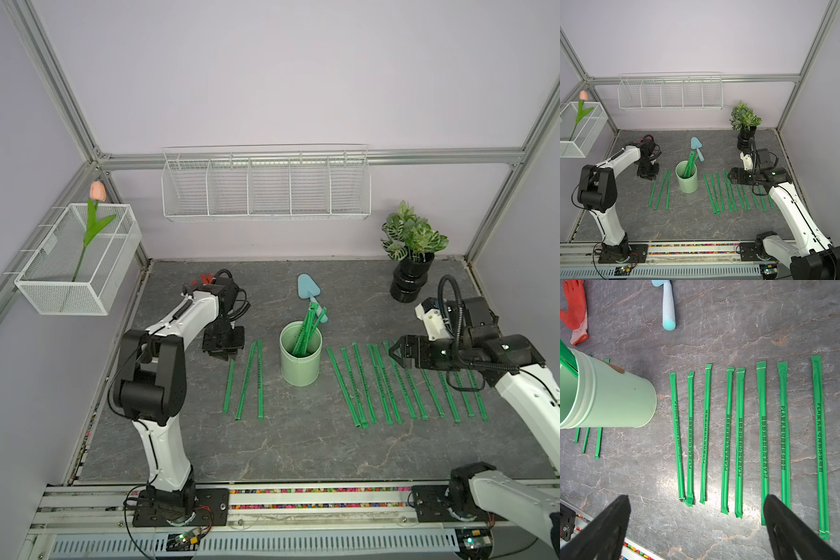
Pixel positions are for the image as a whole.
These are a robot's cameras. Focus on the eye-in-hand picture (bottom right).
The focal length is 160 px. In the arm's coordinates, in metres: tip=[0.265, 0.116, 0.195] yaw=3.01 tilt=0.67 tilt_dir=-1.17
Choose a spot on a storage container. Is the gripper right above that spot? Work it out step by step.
Storage container: pixel (615, 401)
Going straight down, the gripper lands at: (736, 459)
Offset right in the picture ≈ -0.168 m
Offset up in the picture ≈ 0.087 m
Picture right, in the arm's axes = (cos(yaw), sin(yaw)) = (cos(3.01), sin(3.01)) = (-0.991, 0.131)
Picture up, in the arm's axes = (-sin(yaw), cos(yaw)) = (-0.131, -0.991)
Move = offset right · picture right + offset up · picture up = -0.168 · (-0.991, 0.131) + 0.087 · (-0.131, -0.991) = (0.155, -0.108) m
New position = tip + move = (0.265, 0.116) + (0.155, -0.108) = (0.420, 0.008) m
Length of the move = √(0.155² + (-0.108)²) = 0.189 m
Lined up (within 0.02 m)? 0.189 ≥ 0.02, so no
